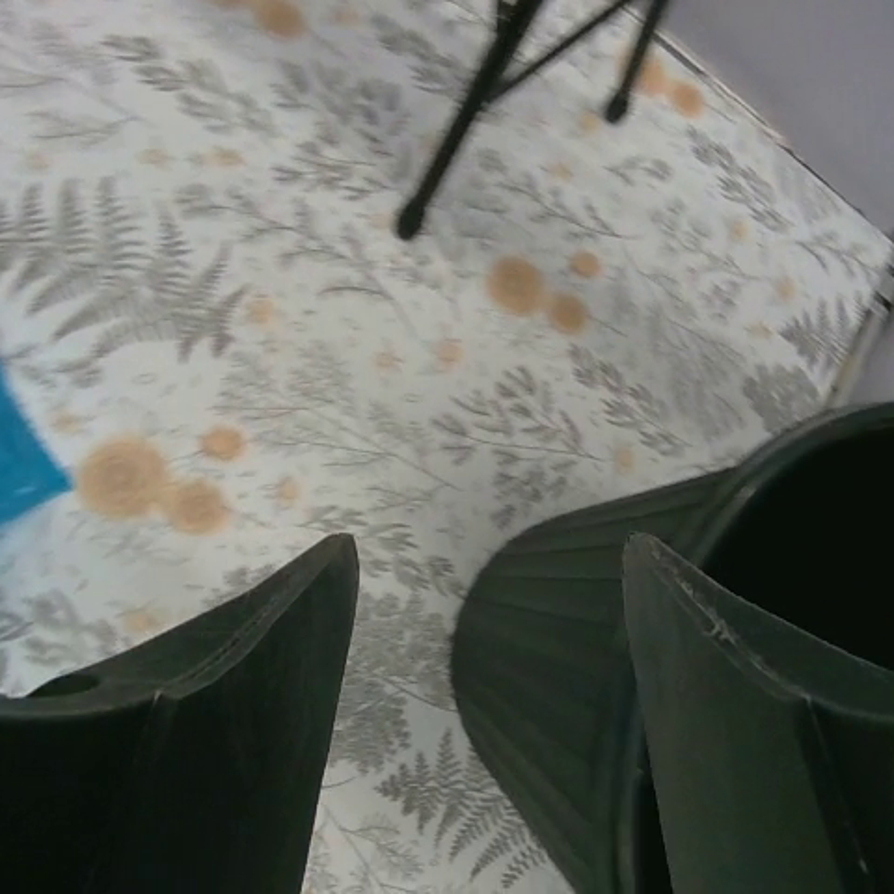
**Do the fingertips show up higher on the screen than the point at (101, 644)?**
Yes.

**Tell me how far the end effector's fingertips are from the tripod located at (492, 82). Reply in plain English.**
Right now, the tripod located at (492, 82) is 28.8cm from the gripper tips.

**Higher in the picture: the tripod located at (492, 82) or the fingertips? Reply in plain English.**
In the picture, the tripod located at (492, 82) appears higher than the fingertips.

